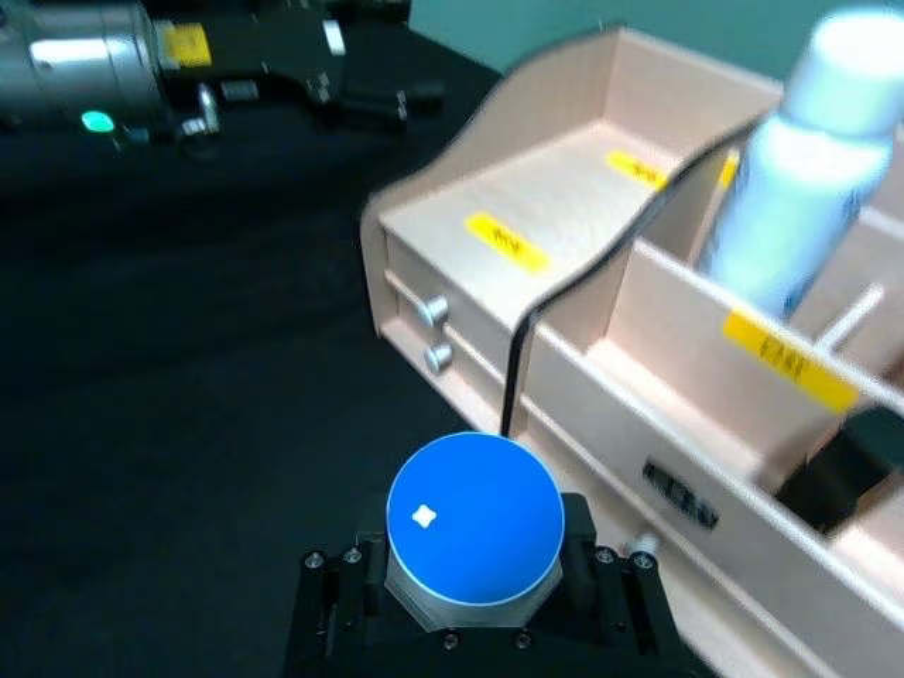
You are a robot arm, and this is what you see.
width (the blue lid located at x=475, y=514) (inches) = 1.8
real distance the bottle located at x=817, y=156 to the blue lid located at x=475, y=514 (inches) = 6.1
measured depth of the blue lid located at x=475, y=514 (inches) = 5.7
